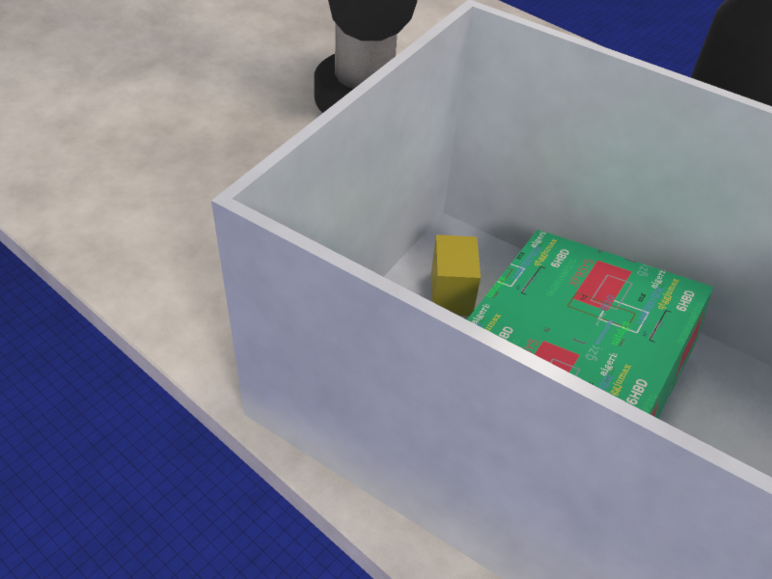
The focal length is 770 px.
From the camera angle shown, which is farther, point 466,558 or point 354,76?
point 354,76

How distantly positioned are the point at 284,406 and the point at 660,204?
0.337 meters

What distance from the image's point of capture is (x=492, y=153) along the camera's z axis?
68.5cm

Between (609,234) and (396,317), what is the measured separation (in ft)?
1.071

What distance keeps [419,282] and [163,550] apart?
0.730 m

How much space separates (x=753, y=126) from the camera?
1.770 feet

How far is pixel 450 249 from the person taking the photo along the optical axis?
66.2 centimetres

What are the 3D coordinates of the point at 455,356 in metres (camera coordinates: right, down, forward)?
(0.036, 0.035, 0.399)

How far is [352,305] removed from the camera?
42.3 cm

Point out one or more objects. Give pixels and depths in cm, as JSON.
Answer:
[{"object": "block", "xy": [455, 273], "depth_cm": 64.3}]

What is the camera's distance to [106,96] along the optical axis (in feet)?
2.865

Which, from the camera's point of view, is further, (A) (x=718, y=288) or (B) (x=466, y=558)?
(A) (x=718, y=288)

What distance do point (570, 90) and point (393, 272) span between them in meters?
0.222

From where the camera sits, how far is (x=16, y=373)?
138.5 centimetres

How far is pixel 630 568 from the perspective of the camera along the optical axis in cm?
42.8

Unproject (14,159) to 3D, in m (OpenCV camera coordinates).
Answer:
(-0.380, -0.133, 0.792)

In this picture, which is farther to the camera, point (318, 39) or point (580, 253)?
point (318, 39)

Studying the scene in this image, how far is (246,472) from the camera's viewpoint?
1277 millimetres
